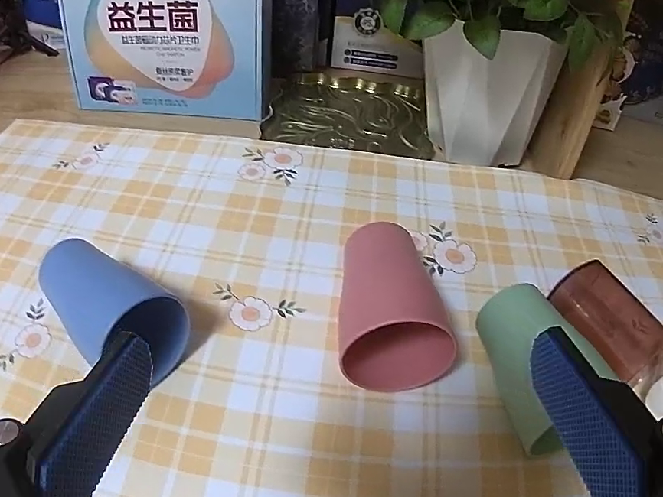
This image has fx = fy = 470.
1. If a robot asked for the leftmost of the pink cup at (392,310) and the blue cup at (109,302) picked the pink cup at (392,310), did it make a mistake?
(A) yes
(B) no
A
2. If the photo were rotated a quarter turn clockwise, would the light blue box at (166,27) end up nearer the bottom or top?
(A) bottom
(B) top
B
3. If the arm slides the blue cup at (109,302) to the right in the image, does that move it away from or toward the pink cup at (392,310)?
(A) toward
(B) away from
A
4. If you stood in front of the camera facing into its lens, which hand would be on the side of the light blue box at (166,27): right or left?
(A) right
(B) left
A
